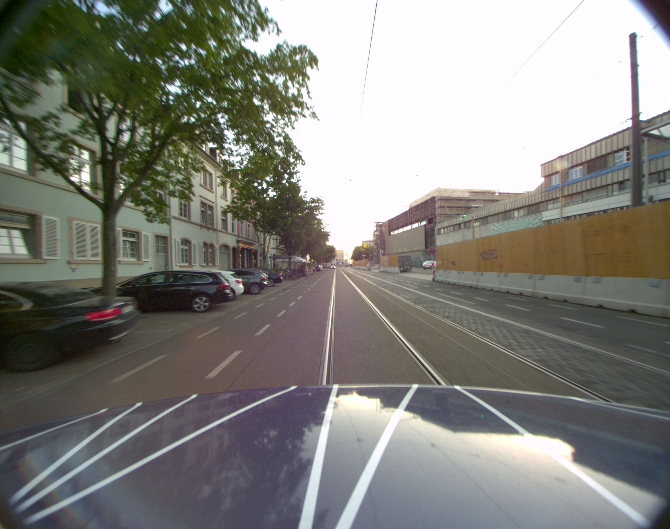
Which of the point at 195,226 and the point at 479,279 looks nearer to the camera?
the point at 479,279

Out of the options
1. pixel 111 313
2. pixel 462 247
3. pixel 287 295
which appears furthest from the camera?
pixel 462 247

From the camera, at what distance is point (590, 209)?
30213 mm

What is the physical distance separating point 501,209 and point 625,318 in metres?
44.2

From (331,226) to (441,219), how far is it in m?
35.0

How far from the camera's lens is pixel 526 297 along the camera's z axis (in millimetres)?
10421

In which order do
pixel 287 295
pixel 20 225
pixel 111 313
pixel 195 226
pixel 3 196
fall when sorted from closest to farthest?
pixel 111 313 → pixel 3 196 → pixel 20 225 → pixel 287 295 → pixel 195 226

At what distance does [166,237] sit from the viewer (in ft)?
48.6

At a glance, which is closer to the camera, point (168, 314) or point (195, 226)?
point (168, 314)

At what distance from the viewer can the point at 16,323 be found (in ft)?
11.9

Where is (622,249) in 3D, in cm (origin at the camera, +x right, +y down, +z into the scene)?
(848, -53, 698)

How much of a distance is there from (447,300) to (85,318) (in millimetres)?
11218

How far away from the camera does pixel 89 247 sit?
1015 cm

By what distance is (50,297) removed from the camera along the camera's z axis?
4.30m

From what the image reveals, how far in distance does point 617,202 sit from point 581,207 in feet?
11.8

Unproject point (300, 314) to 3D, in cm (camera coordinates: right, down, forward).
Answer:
(-124, 163, 803)

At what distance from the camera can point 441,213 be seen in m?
62.5

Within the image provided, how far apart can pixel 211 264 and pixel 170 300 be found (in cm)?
1357

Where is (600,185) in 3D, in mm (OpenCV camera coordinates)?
(32569, -10052, 29020)

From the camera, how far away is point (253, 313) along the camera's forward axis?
8.81 m

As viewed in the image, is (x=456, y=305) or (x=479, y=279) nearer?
(x=456, y=305)

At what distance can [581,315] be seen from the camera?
7.15m

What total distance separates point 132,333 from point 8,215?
7598mm
